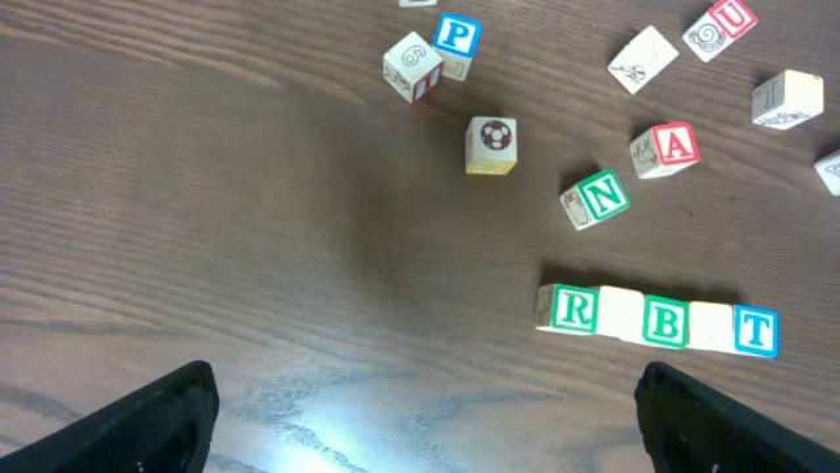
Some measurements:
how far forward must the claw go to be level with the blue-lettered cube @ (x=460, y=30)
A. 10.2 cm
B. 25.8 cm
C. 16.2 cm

B

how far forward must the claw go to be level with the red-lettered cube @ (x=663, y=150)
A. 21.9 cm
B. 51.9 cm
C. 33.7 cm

A

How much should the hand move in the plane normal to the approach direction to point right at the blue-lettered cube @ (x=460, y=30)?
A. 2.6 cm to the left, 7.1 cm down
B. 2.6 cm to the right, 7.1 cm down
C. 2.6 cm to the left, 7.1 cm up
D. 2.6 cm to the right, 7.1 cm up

D

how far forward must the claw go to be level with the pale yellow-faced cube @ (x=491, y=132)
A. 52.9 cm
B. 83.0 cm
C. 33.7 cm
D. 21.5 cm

D

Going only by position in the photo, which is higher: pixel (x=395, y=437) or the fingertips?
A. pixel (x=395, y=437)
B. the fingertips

B

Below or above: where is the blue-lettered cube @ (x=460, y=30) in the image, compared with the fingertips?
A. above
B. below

A

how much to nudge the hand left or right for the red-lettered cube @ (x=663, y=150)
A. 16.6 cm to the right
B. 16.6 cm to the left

A

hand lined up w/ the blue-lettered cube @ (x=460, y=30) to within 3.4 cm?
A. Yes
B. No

B

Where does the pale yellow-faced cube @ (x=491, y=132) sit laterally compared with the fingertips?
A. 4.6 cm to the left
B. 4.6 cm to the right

B

